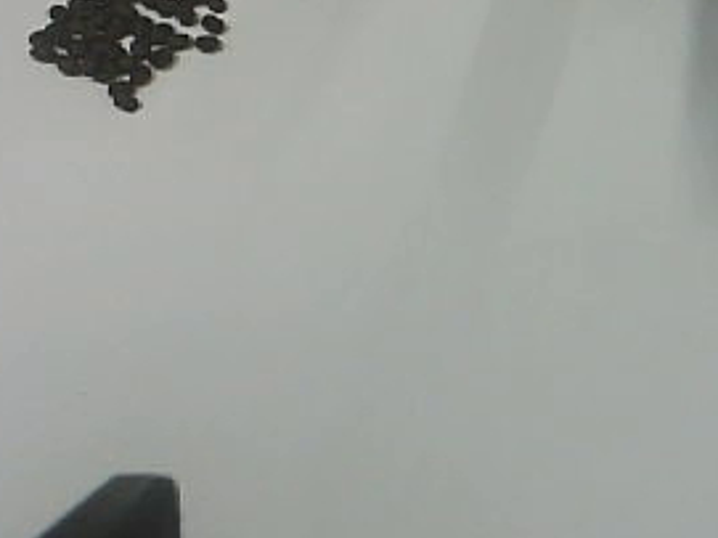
the surface at (364,515) depth estimate: 0.388 m
camera range to the surface at (711,284): 0.421 m
the surface at (205,295) depth (from camera): 0.444 m
